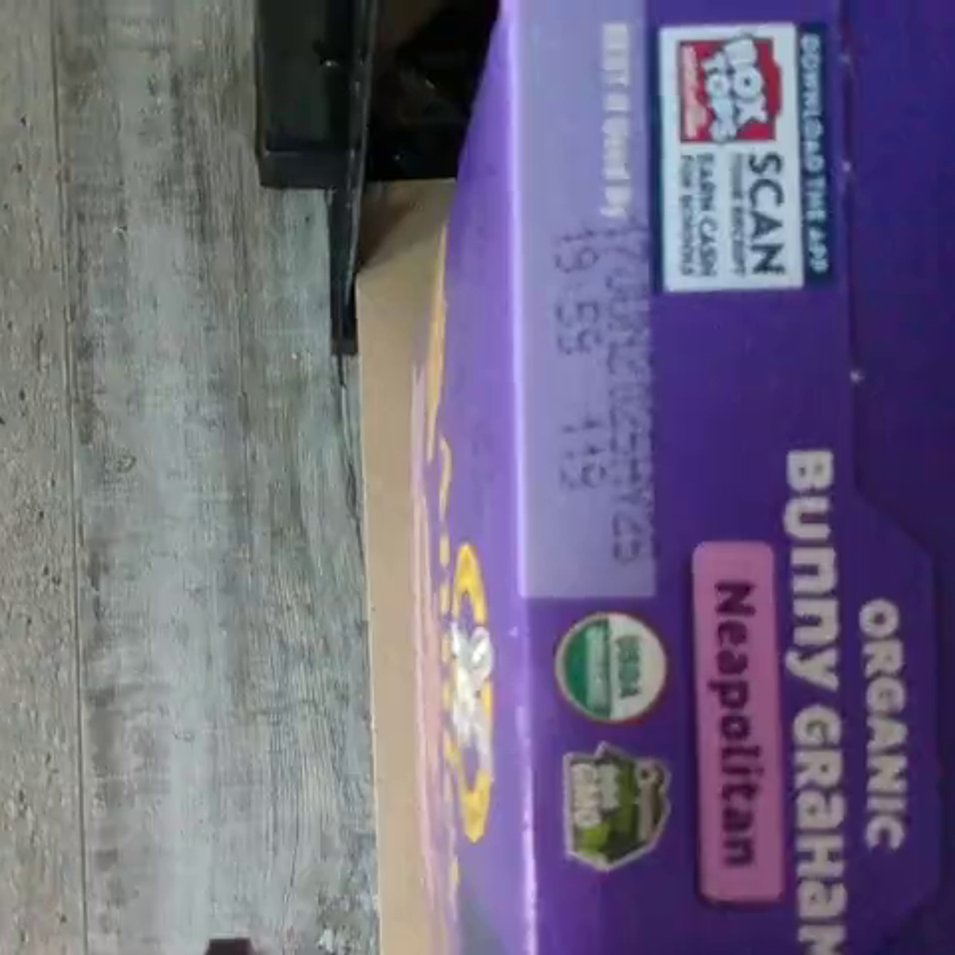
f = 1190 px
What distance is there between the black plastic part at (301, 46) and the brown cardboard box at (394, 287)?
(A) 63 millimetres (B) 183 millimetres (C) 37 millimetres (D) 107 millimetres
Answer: A
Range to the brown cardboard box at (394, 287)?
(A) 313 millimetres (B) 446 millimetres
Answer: A
